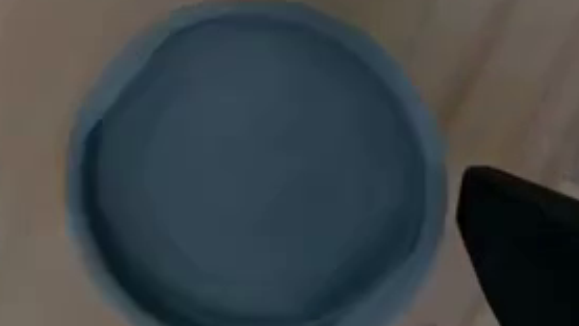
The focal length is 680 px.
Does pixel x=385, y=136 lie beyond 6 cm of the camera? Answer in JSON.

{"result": true}

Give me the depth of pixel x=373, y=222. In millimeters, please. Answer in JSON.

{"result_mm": 120}

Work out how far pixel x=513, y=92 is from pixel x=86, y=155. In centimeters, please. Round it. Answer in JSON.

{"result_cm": 12}

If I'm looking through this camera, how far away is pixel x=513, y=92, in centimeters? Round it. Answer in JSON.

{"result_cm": 19}

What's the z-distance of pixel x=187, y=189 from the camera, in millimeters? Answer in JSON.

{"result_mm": 125}

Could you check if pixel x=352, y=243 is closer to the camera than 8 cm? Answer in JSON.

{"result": false}

